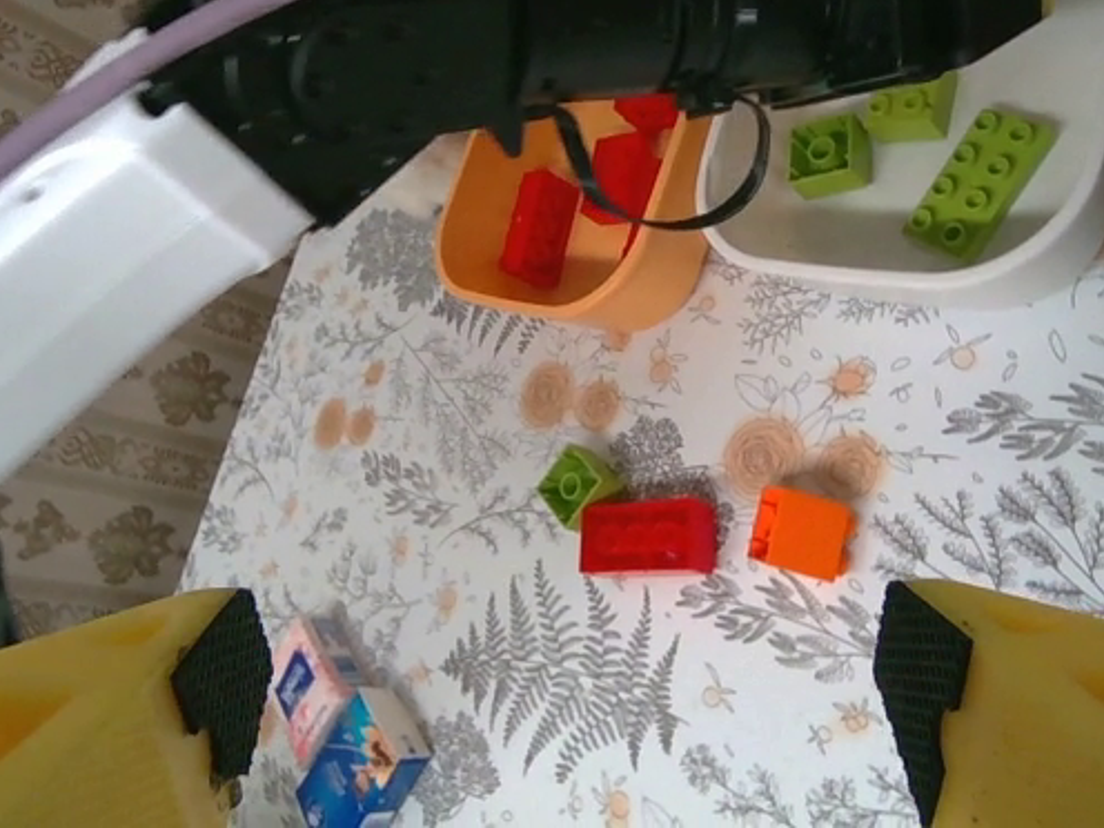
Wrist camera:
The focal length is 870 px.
Prompt: 21 millimetres of clearance, enough for the red lego located at <662, 537>? (Y/N)
Response: N

Prompt: Please compute the straight-line distance between the lime green brick located at <960, 217> and the orange tray located at <608, 292>. [mm] Use a full sentence.
Response: The actual distance between the lime green brick located at <960, 217> and the orange tray located at <608, 292> is close to 154 millimetres.

Prompt: Looking at this picture, how long is the lime green brick located at <960, 217> (mm)? Use a full sentence.
Response: Along its longest axis, the lime green brick located at <960, 217> measures 63 millimetres.

